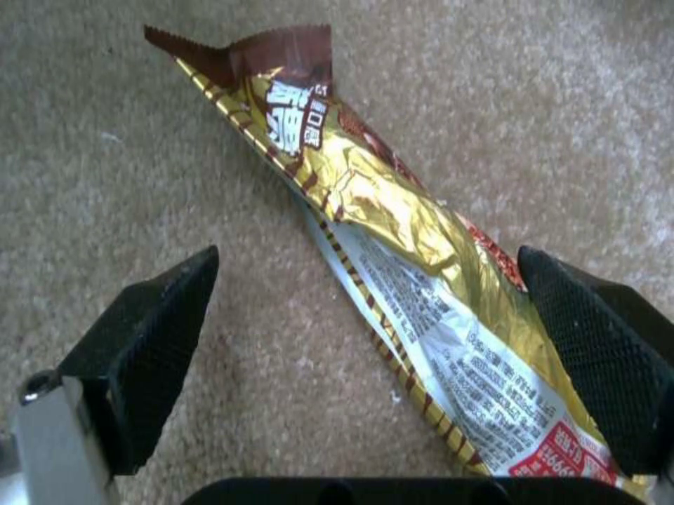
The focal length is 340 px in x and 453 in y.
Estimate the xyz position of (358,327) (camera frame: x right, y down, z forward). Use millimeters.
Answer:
(8, 22, 131)

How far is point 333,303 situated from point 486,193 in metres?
0.082

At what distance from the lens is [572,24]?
0.195m

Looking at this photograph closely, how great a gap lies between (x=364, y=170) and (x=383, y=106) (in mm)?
56

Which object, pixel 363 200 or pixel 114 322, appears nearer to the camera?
pixel 114 322

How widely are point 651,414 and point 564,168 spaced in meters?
0.121

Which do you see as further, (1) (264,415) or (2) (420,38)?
(2) (420,38)

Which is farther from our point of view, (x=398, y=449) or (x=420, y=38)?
(x=420, y=38)

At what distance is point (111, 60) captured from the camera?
0.143 m

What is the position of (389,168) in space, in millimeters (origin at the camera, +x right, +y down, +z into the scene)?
(17, -21, 116)

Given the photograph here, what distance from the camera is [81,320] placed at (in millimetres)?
117

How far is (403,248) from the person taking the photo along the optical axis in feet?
0.352

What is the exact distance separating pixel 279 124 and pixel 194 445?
0.088m

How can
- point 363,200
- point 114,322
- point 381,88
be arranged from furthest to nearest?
point 381,88 > point 363,200 > point 114,322

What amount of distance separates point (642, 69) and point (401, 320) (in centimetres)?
19.7

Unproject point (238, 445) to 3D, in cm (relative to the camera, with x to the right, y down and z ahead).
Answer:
(-3.3, 4.9, 11.5)

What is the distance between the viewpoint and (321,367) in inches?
4.95

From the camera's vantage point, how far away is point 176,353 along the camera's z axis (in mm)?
89

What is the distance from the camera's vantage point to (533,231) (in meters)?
0.156

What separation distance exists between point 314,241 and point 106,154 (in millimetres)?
85

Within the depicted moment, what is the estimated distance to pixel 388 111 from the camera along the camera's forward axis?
0.159 m

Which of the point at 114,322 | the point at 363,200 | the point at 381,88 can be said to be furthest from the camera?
the point at 381,88

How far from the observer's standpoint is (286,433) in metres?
0.118
